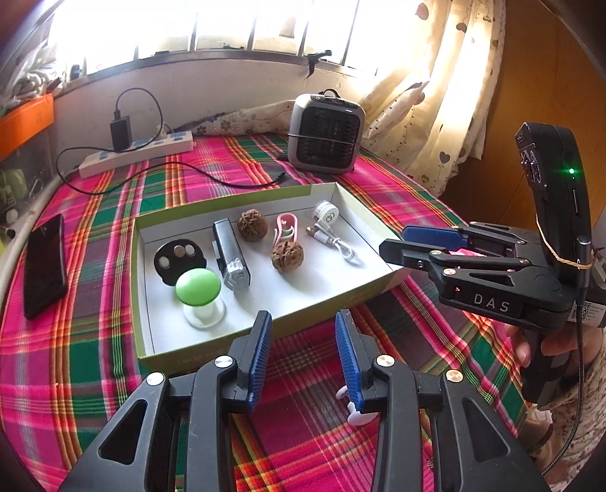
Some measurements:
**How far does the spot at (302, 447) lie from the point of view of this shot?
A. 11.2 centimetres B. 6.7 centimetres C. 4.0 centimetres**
A. 11.2 centimetres

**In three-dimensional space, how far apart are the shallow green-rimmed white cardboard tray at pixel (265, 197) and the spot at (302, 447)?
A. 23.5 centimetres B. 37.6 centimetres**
A. 23.5 centimetres

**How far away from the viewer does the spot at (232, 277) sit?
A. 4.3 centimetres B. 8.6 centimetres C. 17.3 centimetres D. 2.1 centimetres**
C. 17.3 centimetres

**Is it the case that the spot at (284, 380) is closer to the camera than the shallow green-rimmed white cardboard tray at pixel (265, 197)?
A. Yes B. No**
A. Yes

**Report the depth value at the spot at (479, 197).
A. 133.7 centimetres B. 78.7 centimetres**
B. 78.7 centimetres

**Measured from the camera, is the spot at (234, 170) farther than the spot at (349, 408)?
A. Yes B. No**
A. Yes

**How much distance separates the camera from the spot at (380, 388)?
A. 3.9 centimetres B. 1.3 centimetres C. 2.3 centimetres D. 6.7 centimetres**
D. 6.7 centimetres

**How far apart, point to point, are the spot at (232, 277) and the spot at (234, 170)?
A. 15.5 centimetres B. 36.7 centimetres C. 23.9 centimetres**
C. 23.9 centimetres

